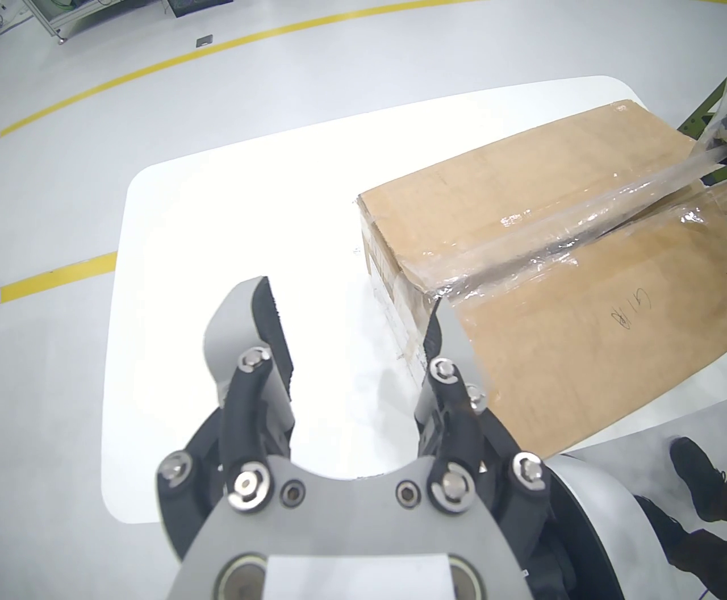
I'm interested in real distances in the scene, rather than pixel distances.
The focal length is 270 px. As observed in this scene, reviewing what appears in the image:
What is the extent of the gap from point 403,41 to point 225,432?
2.158 metres

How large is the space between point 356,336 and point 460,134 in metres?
0.392

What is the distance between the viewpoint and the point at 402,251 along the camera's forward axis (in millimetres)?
214

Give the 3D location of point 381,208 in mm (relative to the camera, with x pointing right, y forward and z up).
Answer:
(24, 230, 80)

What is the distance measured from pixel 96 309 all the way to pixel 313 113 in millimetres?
1381

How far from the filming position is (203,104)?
1462mm

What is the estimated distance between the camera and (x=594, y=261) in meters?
0.195

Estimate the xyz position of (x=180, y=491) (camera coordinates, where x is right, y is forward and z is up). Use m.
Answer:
(-0.042, 0.063, -0.046)

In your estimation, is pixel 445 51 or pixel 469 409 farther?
pixel 445 51

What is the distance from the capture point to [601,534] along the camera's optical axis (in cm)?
47.5

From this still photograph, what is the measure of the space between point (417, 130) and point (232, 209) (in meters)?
0.348

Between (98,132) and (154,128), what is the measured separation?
396 mm

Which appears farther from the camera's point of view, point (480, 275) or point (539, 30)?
point (539, 30)

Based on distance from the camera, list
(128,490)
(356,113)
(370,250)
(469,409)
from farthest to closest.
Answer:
(356,113) → (128,490) → (370,250) → (469,409)

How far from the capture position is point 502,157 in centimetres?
23.7

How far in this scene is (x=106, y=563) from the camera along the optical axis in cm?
80.9

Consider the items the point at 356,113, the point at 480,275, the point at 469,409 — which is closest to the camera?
the point at 469,409

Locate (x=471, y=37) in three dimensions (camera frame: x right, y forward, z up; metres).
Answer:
(0.695, 1.485, 1.559)

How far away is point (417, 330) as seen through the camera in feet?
0.726

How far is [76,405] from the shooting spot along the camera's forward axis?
99.9cm

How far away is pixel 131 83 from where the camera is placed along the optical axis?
1591 mm

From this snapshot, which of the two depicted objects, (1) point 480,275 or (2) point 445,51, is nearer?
(1) point 480,275

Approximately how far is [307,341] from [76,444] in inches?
49.33
